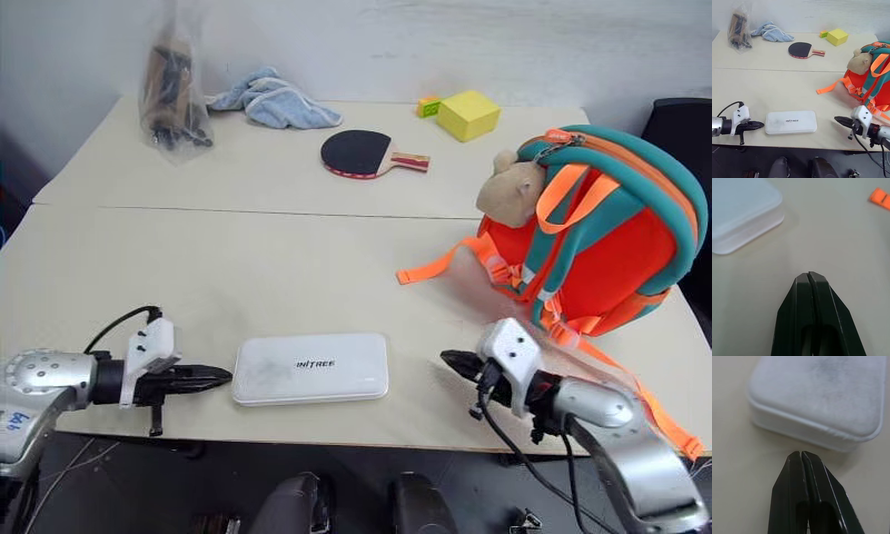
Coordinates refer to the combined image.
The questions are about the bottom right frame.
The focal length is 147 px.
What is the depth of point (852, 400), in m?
0.085
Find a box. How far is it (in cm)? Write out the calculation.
Position in the image: (822, 396)
Edge pixels: (749, 403), (883, 403)
Size in pixels = 883 − 749 = 134 px
Physical size ≈ 8.2 cm
Depth = focal length × physical size / size in pixels = 147 × 8.2 / 134 = 9.0 cm
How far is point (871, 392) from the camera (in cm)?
8.9
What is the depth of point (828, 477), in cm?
6.5
